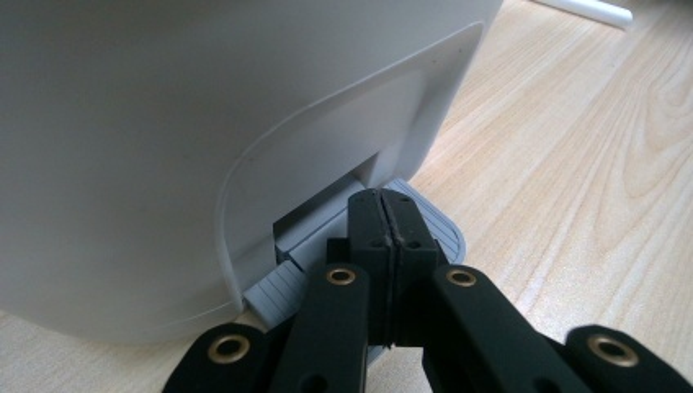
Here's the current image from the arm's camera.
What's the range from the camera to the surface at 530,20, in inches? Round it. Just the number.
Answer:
10
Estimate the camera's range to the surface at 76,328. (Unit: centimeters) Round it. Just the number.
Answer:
8
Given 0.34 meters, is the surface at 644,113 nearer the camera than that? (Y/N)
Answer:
Y.
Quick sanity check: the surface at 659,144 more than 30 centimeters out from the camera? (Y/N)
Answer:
N.
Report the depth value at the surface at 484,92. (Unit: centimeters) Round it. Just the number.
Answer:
19
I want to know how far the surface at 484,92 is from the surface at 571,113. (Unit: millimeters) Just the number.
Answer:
47
